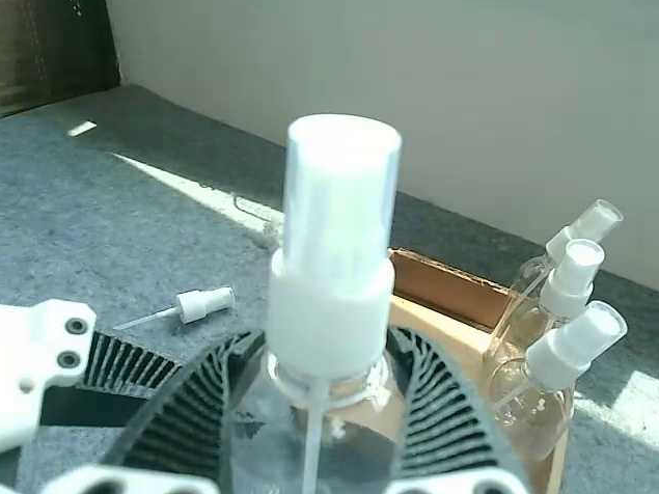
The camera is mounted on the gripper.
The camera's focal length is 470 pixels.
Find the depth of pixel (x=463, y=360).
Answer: ~13.8 in.
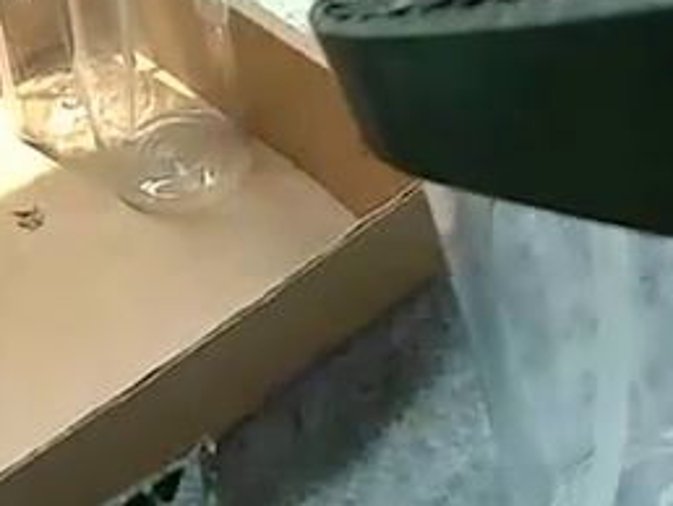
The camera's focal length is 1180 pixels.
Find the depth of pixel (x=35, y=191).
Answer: ~12.7 in.
